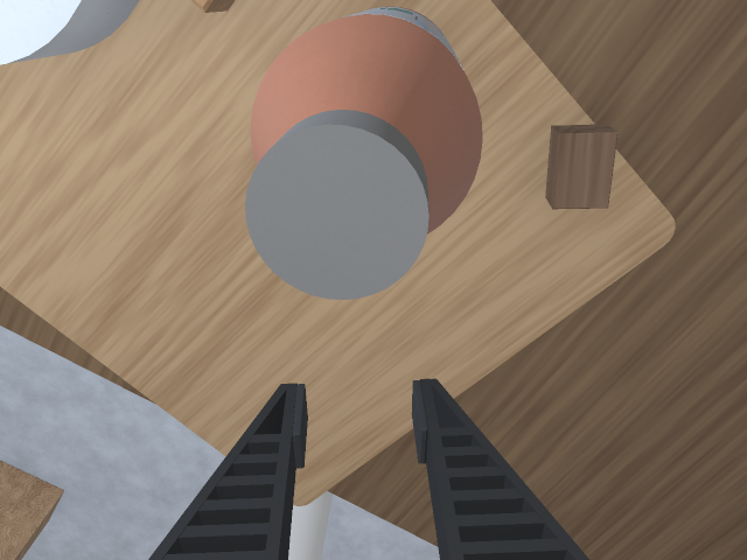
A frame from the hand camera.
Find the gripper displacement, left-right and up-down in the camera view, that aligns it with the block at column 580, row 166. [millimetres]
right: 95; up: 9
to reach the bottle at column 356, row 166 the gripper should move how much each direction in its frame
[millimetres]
left: 0; up: 64; back: 18
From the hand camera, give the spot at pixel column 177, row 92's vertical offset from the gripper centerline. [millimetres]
up: 31
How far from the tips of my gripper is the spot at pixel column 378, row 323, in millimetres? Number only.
169
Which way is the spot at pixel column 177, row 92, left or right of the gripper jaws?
left
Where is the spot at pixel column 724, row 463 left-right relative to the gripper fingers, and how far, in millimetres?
right: 205
